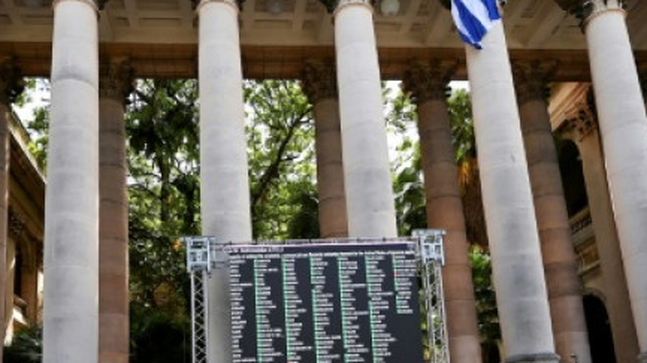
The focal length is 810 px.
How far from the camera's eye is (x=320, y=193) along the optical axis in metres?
23.0

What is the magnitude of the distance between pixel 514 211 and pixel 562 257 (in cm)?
631

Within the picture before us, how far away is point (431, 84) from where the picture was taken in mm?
24464

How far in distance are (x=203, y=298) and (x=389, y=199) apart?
440 centimetres

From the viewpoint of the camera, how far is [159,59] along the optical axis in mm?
23860

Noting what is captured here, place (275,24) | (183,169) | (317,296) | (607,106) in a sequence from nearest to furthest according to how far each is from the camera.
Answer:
(317,296)
(607,106)
(275,24)
(183,169)

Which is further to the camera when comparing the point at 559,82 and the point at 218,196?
the point at 559,82

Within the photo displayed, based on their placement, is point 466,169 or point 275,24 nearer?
point 275,24

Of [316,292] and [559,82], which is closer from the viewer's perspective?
[316,292]

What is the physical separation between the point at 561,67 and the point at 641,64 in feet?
8.60

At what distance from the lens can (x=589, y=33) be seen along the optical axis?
19857 millimetres

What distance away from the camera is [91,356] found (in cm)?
1602

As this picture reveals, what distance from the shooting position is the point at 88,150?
1718cm

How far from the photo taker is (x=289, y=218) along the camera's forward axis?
34896mm

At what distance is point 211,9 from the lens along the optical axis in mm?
18361

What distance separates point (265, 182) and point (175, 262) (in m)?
5.57

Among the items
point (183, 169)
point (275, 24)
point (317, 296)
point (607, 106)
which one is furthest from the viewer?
point (183, 169)

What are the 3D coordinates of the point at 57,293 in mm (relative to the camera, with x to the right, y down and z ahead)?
(-5159, 2195, 16066)

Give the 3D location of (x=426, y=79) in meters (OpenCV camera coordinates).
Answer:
(3.14, -3.06, 24.49)

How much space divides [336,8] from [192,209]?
1493 centimetres

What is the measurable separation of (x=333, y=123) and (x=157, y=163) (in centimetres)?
1154

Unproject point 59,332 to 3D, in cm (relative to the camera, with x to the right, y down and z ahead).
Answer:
(-508, 292, 1588)

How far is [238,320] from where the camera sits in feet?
50.0
